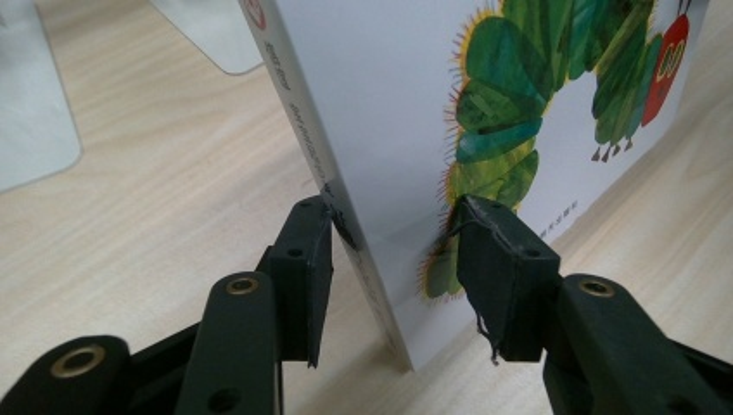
Prompt: How far does the camera sit from the spot at 123,317? Roughly is fine. Reply in plain English.
Response: Estimated at 14 cm.

Prompt: How much distance separates the camera from the spot at 668,147? Roughly is fine. Reply in plain English.
Response: I'd estimate 20 cm.

Prompt: Of the spot at 270,227 and the spot at 396,355, which is a longer way from the camera? Reply in plain English.
Response: That would be the spot at 270,227.

Prompt: Please tell me the depth of the spot at 286,319 as seen from the camera. Roughly is fine. Reply in plain English.
Response: Somewhere near 7 cm.

Prompt: Give the depth of the spot at 372,44 relative to the camera. Roughly is fine. Reply in plain English.
Response: About 7 cm.

Prompt: Are the camera and the spot at 417,358 separated by more than 7 cm? (yes/no)
Response: yes

Prompt: Estimate how far the spot at 123,317 lies from the spot at 668,147 in the physical scene. Roughly is fine. Reply in plain English.
Response: Roughly 27 cm.

Prompt: What's the spatial distance between the spot at 417,358 and the spot at 372,44? Roughly is fine. Reply in plain English.
Response: 10 cm

